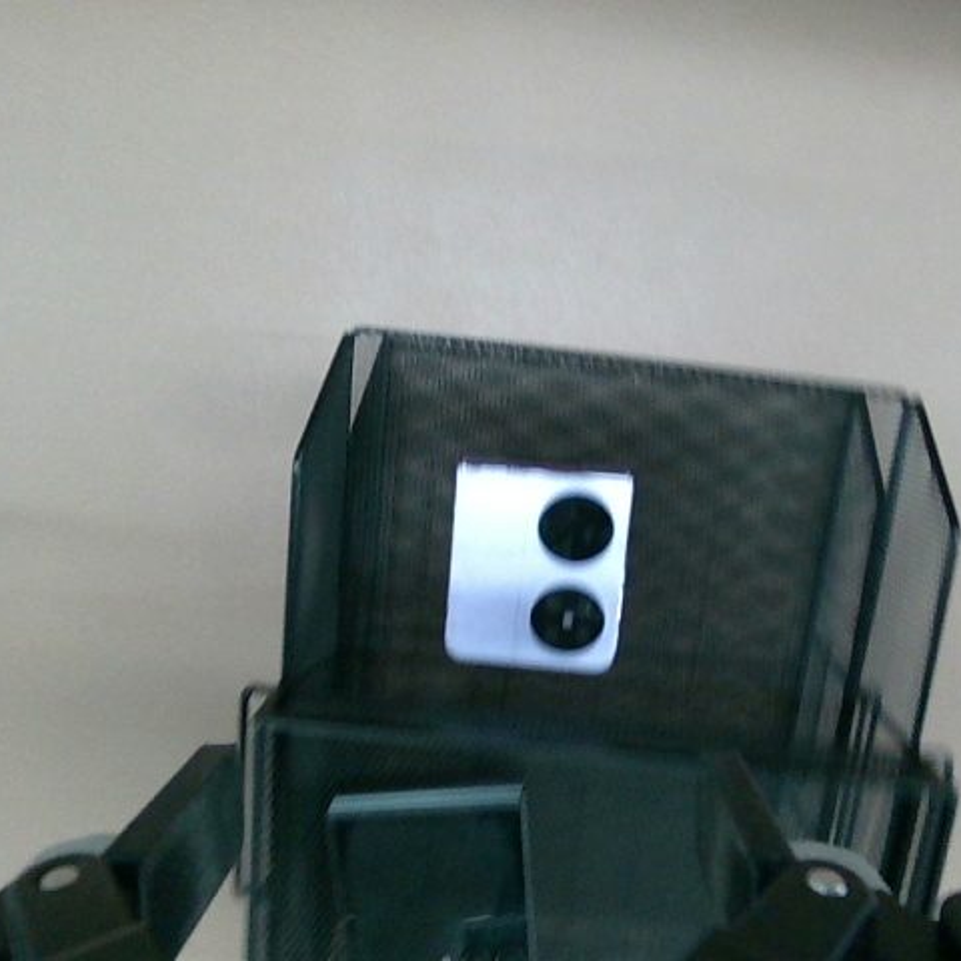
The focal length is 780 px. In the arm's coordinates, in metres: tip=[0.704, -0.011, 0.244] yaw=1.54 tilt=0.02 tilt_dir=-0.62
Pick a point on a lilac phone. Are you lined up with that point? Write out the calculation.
Lilac phone: at (541, 569)
Going straight down, the gripper lands at: (502, 574)
Gap right in the image ≈ 0.017 m
Gap up in the image ≈ 0.002 m
Image right, in the arm's axes = (cos(yaw), sin(yaw)) = (cos(1.54), sin(1.54)) = (0.031, 1.000)
Image up, in the arm's axes = (-sin(yaw), cos(yaw)) = (-1.000, 0.031)
Move = gap right × image right + gap up × image up = 0.017 × (0.031, 1.000) + 0.002 × (-1.000, 0.031) = (-0.001, 0.017) m
Goal = tip + move = (0.704, -0.011) + (-0.001, 0.017) = (0.703, 0.006) m
Length of the move = √((-0.001)² + 0.017²) = 0.017 m
Lined up (within 0.02 m)? 0.017 < 0.02, so yes
